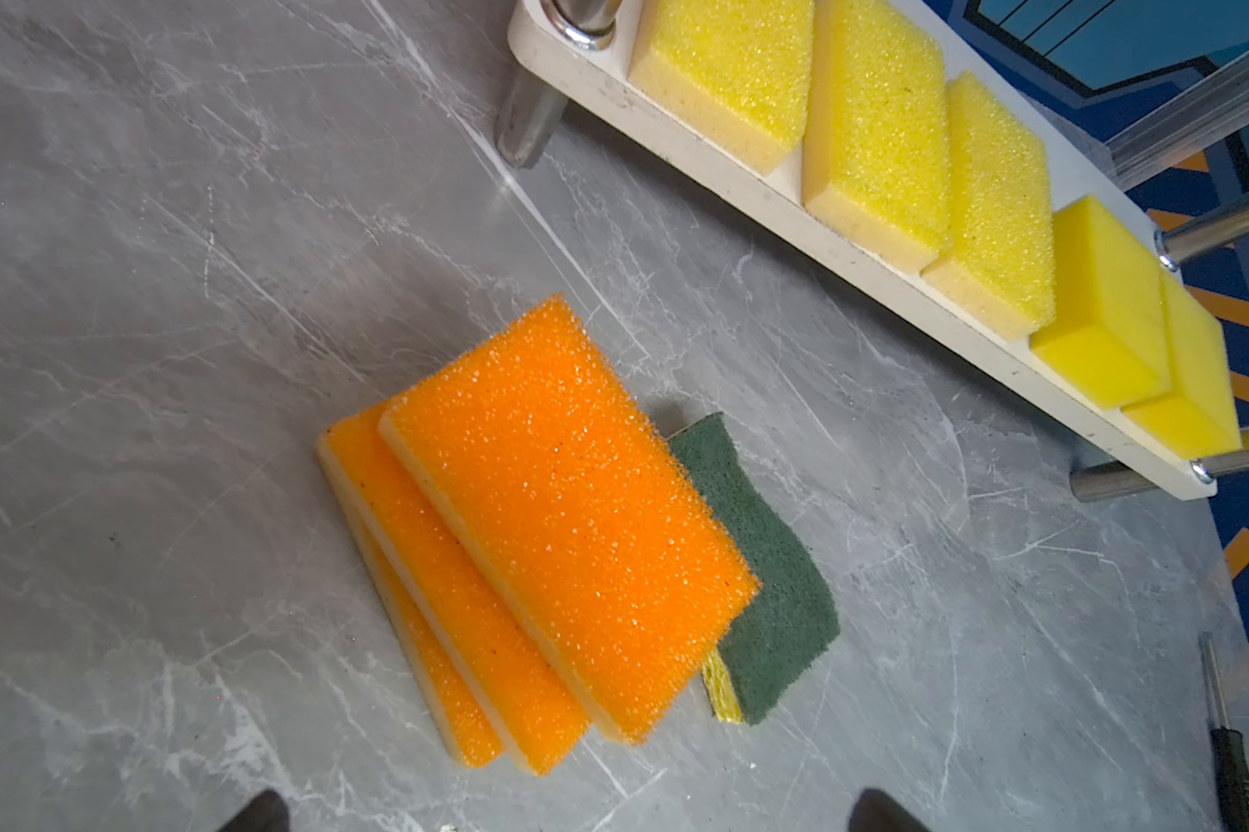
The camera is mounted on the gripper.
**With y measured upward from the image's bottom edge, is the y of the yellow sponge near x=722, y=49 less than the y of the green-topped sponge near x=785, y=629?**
No

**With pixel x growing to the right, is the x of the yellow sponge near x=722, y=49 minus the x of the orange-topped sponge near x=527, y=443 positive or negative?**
Positive

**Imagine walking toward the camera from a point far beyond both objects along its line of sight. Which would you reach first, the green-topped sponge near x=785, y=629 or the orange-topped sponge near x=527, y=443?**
The green-topped sponge

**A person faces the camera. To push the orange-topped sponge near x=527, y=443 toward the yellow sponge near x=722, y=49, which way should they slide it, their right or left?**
Left

